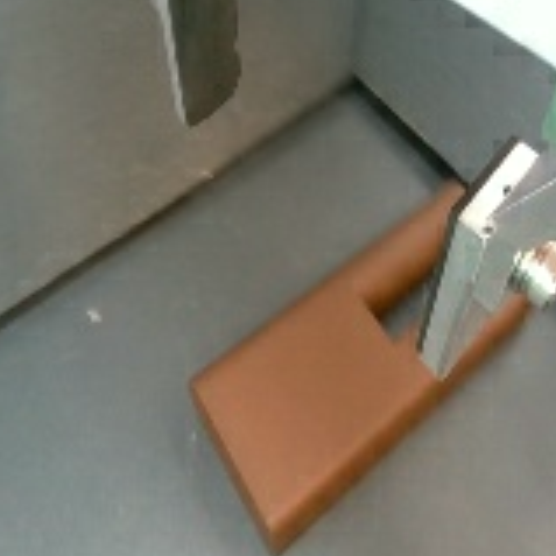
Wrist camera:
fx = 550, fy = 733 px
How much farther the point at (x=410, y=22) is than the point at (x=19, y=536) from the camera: 4.1 in.
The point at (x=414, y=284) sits 10.0 in from the camera.
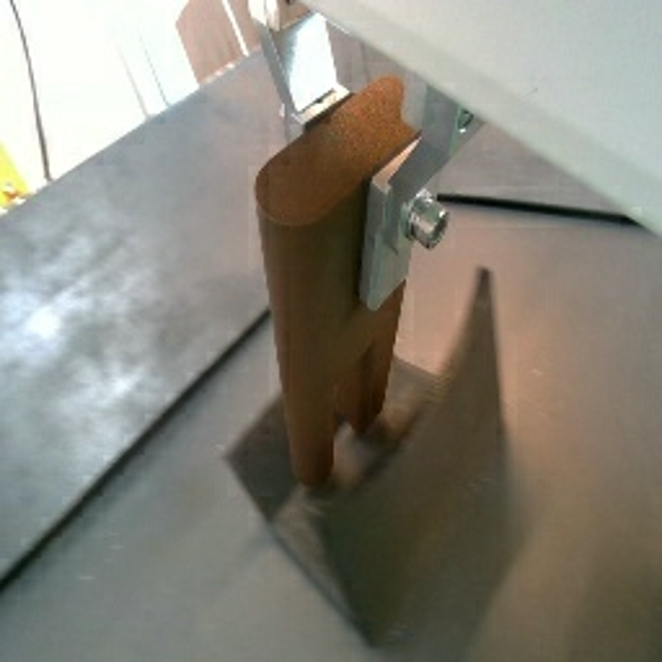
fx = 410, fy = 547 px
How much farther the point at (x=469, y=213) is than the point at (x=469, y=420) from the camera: 7.1 in.
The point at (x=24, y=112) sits 16.9 in from the camera.
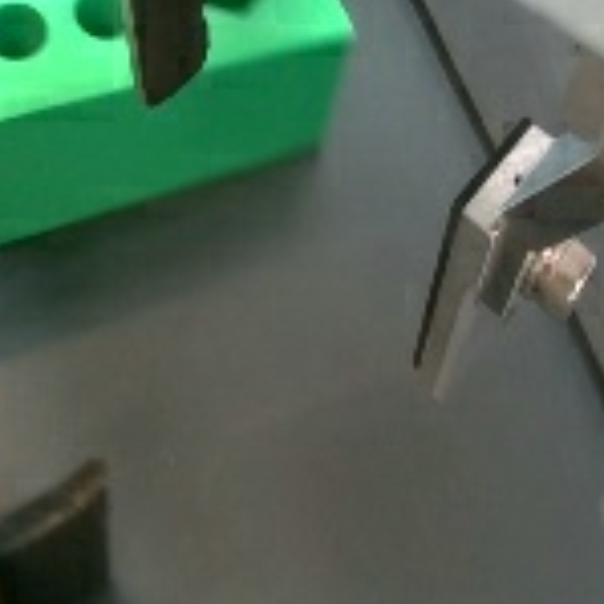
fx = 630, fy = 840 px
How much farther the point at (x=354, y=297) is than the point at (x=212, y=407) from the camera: 1.4 in.
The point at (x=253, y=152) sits 10.7 in from the camera.
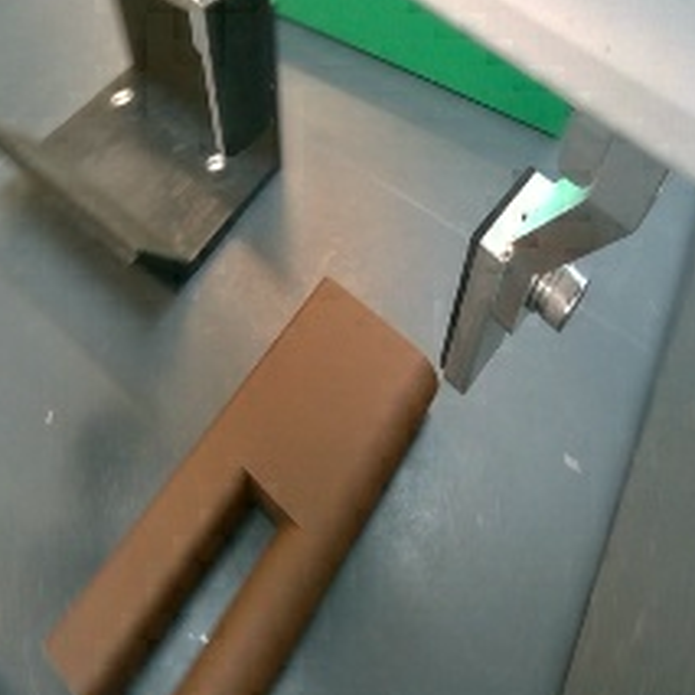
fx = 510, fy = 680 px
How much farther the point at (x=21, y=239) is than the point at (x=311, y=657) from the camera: 2.9 in.
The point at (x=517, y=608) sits 7.8 in from the camera.
